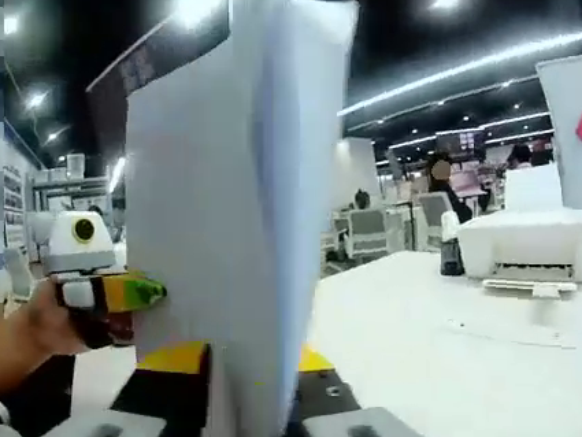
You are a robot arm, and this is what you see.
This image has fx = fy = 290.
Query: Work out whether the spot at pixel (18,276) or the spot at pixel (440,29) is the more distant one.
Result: The spot at pixel (440,29)
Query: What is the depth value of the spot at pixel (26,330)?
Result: 0.6 feet
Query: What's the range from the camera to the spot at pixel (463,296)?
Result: 1.9 feet
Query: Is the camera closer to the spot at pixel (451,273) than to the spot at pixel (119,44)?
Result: Yes
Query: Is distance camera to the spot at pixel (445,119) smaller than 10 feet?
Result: No
